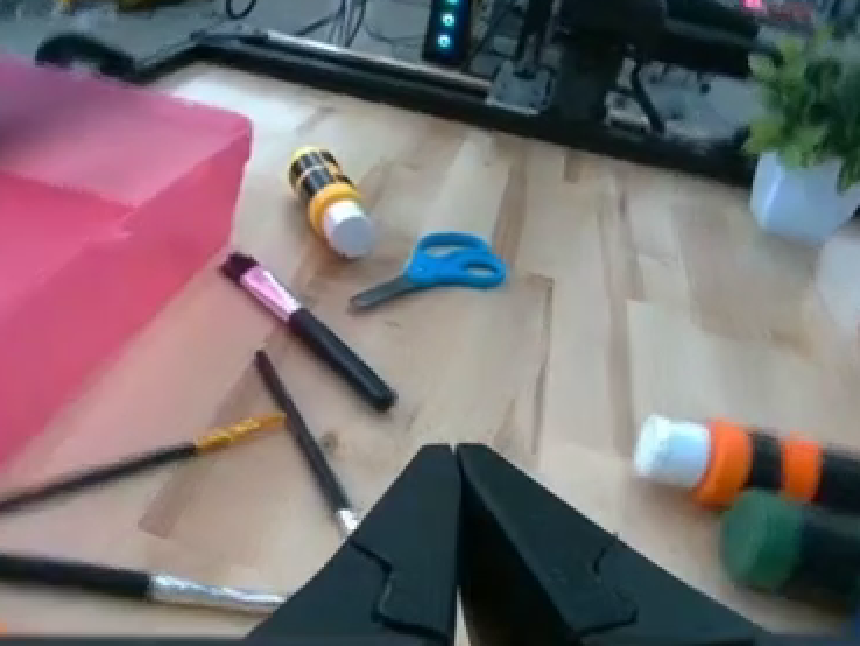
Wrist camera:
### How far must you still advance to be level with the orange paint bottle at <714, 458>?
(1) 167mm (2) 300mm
(1)

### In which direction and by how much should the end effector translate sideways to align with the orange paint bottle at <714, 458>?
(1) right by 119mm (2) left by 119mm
(1)

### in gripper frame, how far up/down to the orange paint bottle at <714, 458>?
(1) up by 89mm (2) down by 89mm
(2)

